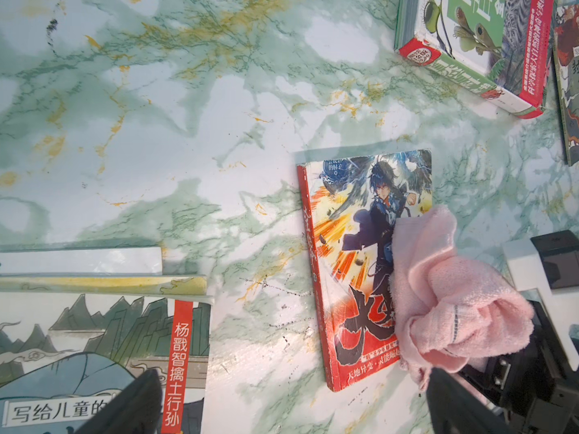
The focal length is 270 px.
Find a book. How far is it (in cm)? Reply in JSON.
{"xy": [363, 191], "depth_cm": 26.9}
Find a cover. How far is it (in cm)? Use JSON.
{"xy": [6, 368], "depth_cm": 16.1}
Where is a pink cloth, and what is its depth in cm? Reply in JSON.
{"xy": [463, 317], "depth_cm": 20.8}
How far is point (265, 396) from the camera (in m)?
0.244
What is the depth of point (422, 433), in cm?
33.0
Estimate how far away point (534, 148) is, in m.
0.413
